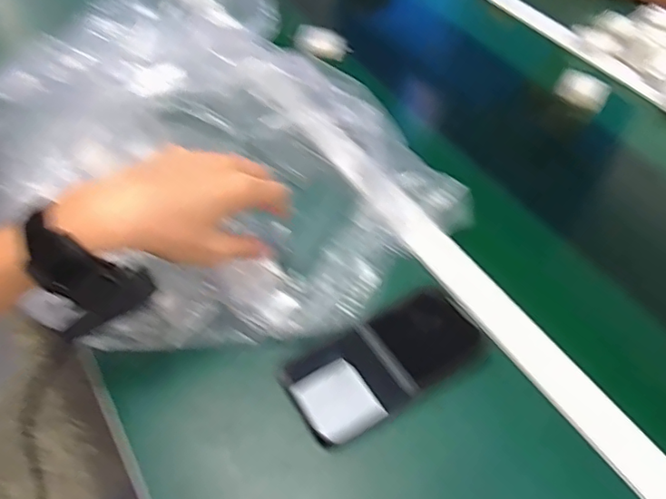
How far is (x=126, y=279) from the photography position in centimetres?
39.6

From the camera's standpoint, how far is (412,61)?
6.313ft

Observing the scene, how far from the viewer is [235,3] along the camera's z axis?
68.1 cm

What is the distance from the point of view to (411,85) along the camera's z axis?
1987 millimetres

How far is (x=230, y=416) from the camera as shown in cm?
44.5

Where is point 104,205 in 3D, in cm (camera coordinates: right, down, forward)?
(-15.2, -2.9, 37.3)

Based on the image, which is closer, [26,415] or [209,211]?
[209,211]

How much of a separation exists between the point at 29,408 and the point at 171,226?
0.972m

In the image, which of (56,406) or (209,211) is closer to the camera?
(209,211)

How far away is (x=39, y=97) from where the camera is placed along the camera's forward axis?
0.550 meters

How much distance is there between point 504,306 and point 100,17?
440mm

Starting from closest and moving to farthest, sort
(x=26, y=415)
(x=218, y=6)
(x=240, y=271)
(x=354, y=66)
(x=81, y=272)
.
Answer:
(x=81, y=272) < (x=240, y=271) < (x=218, y=6) < (x=26, y=415) < (x=354, y=66)

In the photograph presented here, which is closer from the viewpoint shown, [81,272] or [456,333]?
[81,272]

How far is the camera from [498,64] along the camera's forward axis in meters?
1.702

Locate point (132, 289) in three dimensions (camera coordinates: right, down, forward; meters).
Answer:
(-0.144, 0.029, 0.403)

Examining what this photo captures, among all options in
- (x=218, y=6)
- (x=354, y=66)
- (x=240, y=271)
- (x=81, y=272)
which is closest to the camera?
(x=81, y=272)

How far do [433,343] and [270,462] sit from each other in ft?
0.519

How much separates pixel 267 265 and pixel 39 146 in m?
0.268

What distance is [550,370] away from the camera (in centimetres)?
47.8

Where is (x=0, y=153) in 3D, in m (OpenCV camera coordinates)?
(-0.348, -0.100, 0.586)

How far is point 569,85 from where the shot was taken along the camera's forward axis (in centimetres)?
73.2

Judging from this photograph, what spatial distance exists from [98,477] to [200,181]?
0.945 m

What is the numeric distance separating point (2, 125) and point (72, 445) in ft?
2.541
